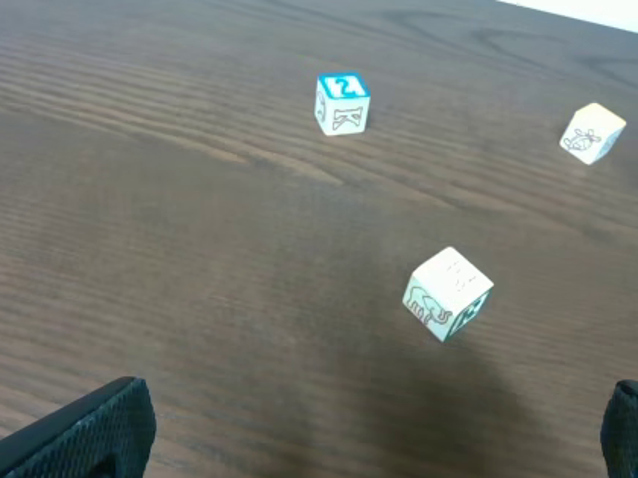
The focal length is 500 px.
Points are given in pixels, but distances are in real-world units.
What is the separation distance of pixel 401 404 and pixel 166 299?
12.5cm

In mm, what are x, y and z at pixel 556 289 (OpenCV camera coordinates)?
(138, 29, 273)

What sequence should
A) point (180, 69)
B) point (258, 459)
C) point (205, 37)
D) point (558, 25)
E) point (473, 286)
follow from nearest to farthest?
1. point (258, 459)
2. point (473, 286)
3. point (180, 69)
4. point (205, 37)
5. point (558, 25)

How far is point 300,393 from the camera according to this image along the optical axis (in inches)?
8.86

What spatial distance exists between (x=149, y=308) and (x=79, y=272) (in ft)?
0.139

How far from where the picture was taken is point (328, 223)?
0.292 meters

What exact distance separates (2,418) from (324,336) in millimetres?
135

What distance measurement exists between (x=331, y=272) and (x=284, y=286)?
0.026 metres

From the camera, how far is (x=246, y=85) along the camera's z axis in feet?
1.230

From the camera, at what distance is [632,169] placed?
0.351m

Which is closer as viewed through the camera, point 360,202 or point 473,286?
point 473,286

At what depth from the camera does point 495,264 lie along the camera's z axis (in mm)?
281

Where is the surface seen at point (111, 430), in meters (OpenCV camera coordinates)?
(-0.034, 0.032, 0.087)

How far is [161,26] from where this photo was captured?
1.371 ft

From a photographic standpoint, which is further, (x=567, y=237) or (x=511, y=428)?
(x=567, y=237)

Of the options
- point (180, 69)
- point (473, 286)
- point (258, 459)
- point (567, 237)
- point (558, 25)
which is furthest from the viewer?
point (558, 25)

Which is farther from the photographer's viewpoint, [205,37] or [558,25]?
[558,25]

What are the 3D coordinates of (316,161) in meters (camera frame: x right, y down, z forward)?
(-0.001, -0.051, 0.326)

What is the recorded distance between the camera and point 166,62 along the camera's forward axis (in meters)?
0.384

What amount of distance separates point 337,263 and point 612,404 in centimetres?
19.2

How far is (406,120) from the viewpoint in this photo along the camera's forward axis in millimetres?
364

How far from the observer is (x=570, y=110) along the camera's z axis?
39.5 cm

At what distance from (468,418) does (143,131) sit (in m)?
0.261
